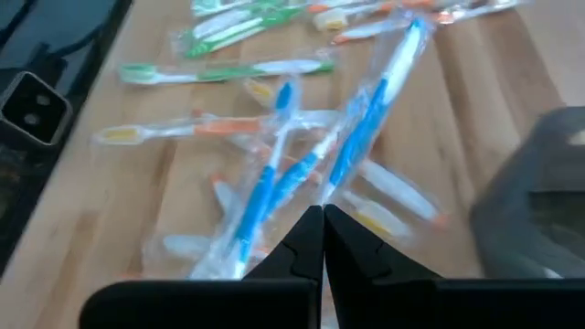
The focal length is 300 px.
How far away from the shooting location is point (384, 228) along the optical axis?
183 millimetres

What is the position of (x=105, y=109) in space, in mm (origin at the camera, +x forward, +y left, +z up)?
(255, 167, 49)

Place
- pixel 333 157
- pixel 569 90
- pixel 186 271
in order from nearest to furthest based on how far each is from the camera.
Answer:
1. pixel 186 271
2. pixel 333 157
3. pixel 569 90

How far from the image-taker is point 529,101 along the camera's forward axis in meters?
0.235

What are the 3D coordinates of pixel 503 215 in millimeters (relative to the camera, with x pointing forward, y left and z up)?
(190, -133, -33)

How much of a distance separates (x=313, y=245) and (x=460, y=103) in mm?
221

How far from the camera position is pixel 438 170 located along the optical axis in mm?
210

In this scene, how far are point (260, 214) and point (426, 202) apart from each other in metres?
0.108

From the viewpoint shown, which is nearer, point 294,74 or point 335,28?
point 294,74

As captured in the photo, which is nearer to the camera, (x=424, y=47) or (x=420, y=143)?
(x=420, y=143)

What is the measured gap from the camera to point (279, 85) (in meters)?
0.256

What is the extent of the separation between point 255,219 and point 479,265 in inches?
5.47

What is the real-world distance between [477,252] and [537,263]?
32 millimetres

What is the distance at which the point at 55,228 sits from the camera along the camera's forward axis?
0.205m

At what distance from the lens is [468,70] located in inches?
10.03

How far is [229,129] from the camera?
222 mm

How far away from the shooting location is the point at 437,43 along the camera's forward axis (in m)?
0.273
